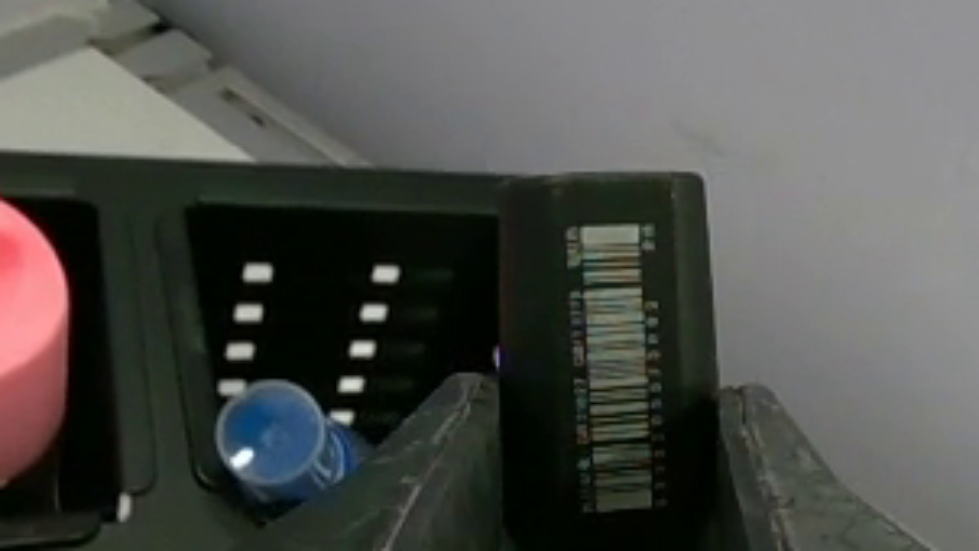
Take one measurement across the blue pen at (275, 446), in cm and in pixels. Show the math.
Actual size ≈ 1.8 cm
Edges: (230, 479), (325, 411)
Size in the image = sqrt((325 - 230)^2 + (479 - 411)^2) = 117 px
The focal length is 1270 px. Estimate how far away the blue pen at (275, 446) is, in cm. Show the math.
Depth = focal length * actual size / size in the image = 1270 * 1.8 / 117 = 19.5 cm
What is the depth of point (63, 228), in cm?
24.0
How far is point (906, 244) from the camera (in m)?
0.435
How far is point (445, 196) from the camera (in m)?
0.282
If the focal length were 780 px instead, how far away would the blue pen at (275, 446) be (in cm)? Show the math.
Depth = focal length * actual size / size in the image = 780 * 1.8 / 117 = 12.0 cm
